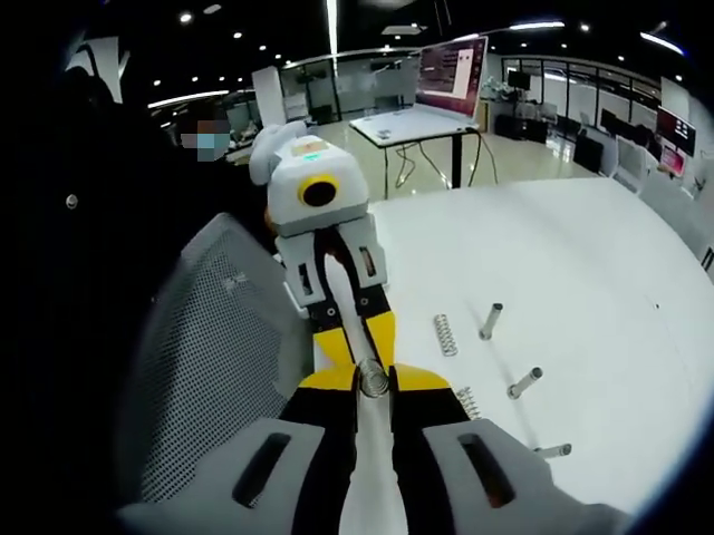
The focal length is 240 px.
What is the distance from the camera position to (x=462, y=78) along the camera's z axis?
41.9cm

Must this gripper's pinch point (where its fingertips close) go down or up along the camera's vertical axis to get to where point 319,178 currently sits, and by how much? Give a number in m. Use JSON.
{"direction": "up", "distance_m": 0.115}

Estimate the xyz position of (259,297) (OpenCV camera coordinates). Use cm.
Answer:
(-12.4, 3.7, 25.5)

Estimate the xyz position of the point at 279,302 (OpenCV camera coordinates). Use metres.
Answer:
(-0.110, 0.047, 0.284)

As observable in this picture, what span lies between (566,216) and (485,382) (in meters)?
0.45

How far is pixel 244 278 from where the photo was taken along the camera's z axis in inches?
9.58

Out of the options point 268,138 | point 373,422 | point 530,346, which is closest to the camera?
point 268,138

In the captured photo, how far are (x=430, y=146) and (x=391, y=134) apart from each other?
328.4 centimetres

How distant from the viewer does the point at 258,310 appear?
246mm

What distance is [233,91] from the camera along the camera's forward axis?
11.801 feet

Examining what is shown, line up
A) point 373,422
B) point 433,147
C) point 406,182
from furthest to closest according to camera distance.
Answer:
point 433,147
point 406,182
point 373,422

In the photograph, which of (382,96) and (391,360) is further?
(382,96)

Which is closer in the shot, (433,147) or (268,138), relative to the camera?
(268,138)

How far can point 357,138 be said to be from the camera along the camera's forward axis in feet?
12.03

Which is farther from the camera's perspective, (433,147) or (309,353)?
(433,147)

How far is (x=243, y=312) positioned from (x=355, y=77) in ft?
17.84

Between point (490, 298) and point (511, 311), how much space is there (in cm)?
3.6

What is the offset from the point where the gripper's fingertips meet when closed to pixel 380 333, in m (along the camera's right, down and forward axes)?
(0.007, -0.013, 0.037)

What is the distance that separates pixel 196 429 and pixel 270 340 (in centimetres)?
13.9

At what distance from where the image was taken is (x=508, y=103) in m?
3.13

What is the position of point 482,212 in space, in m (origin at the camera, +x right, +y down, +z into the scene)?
(0.242, -0.110, 0.441)

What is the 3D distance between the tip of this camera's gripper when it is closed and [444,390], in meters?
0.06

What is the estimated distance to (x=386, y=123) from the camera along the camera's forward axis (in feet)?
1.82

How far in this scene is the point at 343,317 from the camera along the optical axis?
308 millimetres

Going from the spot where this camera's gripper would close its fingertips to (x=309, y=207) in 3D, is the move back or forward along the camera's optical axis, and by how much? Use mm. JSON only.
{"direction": "forward", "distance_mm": 31}

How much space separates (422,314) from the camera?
29.0 cm

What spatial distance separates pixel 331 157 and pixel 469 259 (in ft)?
0.94
